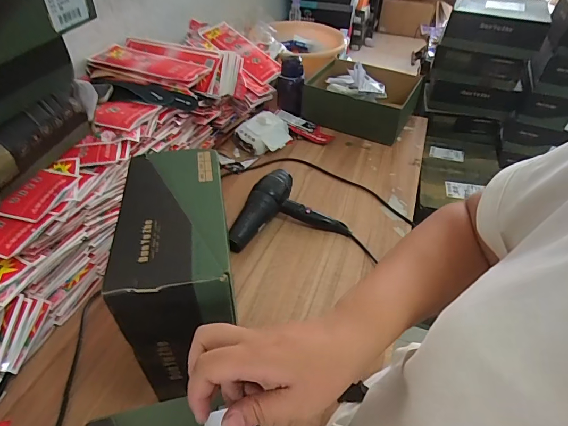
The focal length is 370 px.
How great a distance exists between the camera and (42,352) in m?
0.662

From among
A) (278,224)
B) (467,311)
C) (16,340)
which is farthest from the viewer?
(278,224)

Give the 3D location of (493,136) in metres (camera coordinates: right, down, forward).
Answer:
(0.894, -0.325, 1.592)

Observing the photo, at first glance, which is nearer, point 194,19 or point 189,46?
point 189,46

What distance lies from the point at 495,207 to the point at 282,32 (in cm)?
165.5

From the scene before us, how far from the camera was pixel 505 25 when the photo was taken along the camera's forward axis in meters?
1.346

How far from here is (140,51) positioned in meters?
1.022

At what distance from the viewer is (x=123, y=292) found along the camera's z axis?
381 millimetres

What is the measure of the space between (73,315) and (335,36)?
1.549 m

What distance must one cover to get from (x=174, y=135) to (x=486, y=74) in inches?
49.30

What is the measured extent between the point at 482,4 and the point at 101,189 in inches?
60.04

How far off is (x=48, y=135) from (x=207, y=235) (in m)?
0.424

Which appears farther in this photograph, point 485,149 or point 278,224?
point 485,149

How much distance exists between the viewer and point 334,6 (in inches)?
86.68

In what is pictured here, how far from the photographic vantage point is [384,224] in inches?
36.59

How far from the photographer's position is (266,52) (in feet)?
4.250

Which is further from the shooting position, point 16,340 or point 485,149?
point 485,149

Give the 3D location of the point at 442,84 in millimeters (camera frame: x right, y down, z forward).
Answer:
(643, -520, 1519)

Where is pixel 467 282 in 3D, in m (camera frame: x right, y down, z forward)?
(0.166, 0.063, 0.337)

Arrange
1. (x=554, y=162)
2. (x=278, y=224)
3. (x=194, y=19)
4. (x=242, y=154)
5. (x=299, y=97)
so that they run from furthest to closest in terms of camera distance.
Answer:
1. (x=194, y=19)
2. (x=299, y=97)
3. (x=242, y=154)
4. (x=278, y=224)
5. (x=554, y=162)

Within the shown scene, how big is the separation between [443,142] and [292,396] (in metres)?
1.560

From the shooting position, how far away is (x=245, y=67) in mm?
1171

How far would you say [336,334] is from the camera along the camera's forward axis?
276 millimetres
